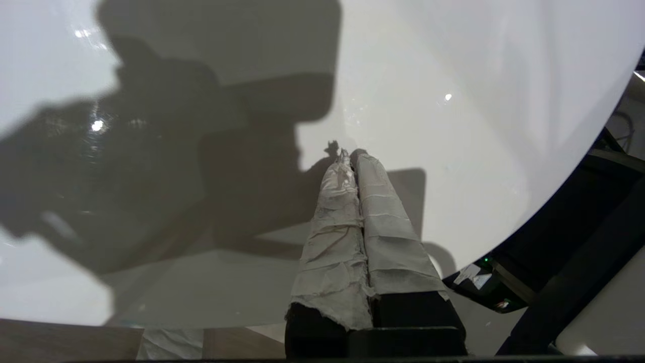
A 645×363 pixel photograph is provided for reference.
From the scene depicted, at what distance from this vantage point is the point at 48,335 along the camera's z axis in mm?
464

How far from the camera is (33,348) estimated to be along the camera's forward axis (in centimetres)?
43.8
